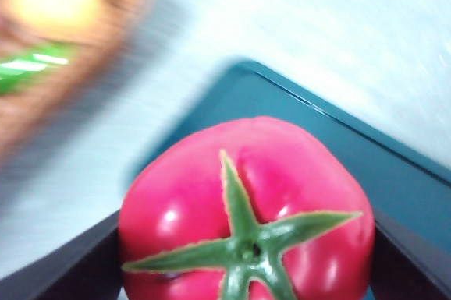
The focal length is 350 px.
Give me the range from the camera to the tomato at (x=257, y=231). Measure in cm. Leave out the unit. 8.4
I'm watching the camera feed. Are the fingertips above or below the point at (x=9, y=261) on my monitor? above
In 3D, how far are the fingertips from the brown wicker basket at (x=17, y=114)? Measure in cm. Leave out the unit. 21.5
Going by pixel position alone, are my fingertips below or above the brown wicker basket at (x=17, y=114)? below
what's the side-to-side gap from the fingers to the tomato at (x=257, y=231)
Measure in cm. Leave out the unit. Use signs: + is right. 0.2
